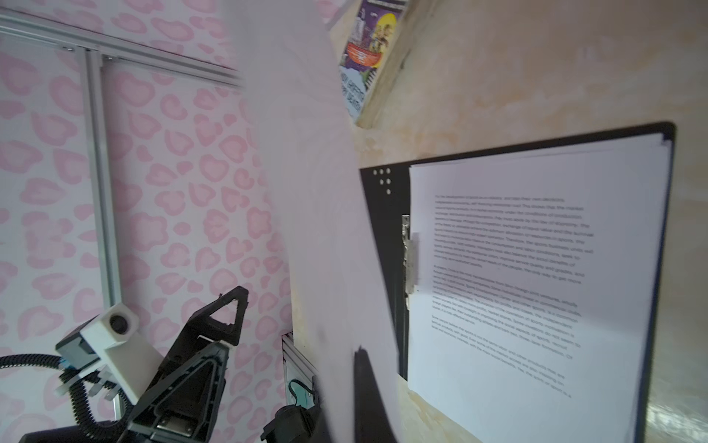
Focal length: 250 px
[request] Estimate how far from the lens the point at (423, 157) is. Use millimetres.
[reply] 330 millimetres
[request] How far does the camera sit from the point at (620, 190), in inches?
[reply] 7.3 inches
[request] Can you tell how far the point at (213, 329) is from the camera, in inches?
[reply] 12.1 inches
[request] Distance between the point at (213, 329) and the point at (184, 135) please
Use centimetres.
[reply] 53.9 centimetres
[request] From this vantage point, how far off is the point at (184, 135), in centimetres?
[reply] 64.0 centimetres
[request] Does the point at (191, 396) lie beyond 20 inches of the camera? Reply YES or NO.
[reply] NO
